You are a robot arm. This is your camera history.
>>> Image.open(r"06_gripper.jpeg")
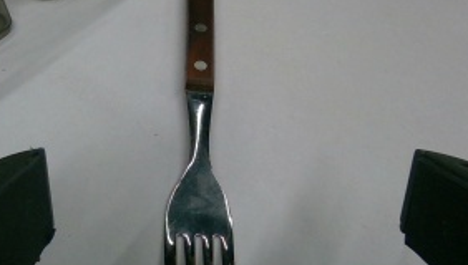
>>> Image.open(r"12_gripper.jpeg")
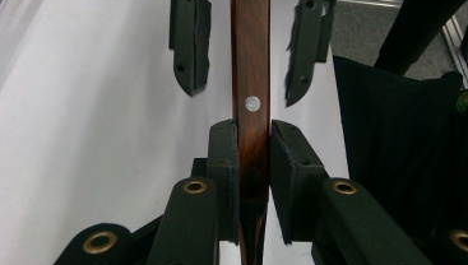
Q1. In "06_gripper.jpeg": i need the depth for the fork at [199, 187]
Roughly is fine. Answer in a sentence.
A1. It's roughly 5 inches from the lens.

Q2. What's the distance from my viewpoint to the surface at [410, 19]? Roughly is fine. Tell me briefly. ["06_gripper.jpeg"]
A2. 9 inches.

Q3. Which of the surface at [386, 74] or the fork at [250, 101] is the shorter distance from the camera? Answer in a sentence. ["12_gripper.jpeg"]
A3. The fork at [250, 101] is nearer.

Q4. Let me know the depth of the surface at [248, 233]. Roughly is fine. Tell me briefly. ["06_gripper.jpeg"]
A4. About 5 inches from the camera.

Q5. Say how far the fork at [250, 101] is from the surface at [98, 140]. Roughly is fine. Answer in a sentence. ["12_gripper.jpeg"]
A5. It's about 5 inches.

